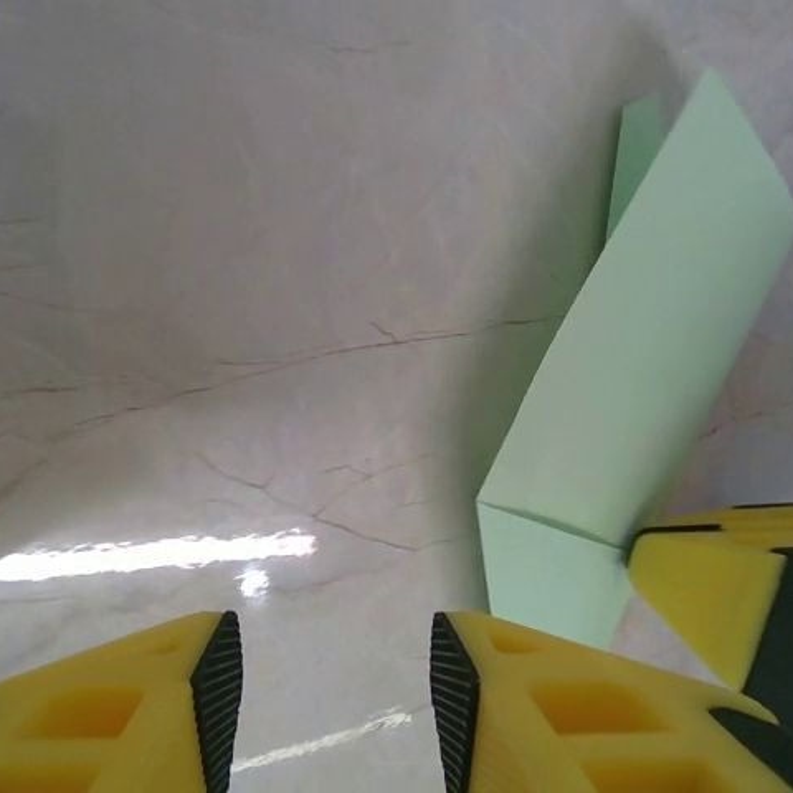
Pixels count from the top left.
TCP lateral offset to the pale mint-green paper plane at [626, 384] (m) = right: 0.07
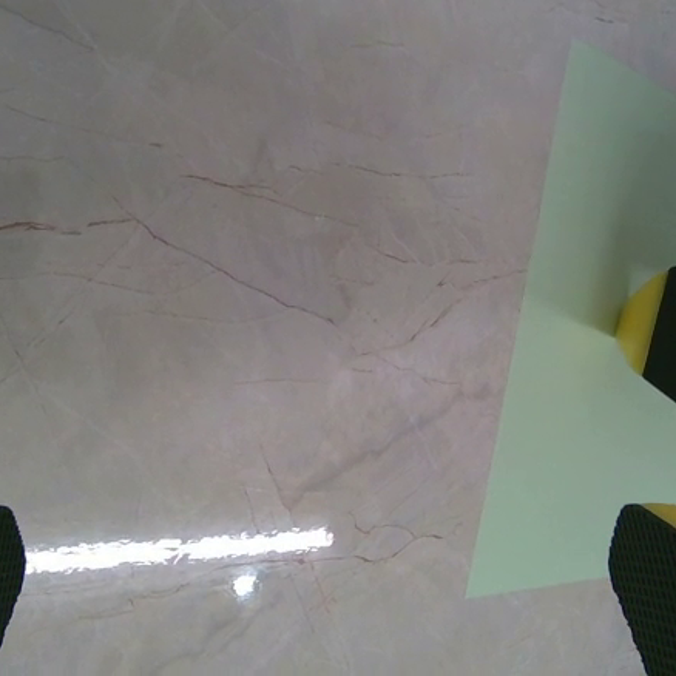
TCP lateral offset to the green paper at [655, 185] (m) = right: 0.13
